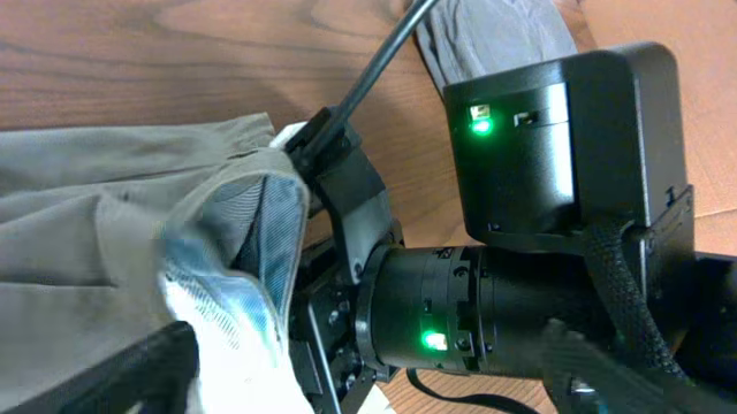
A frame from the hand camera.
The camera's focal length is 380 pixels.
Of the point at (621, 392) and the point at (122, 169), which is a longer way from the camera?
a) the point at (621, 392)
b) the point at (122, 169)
b)
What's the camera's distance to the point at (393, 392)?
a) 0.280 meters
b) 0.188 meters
a)
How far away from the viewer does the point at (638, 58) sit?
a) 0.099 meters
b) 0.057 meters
a)
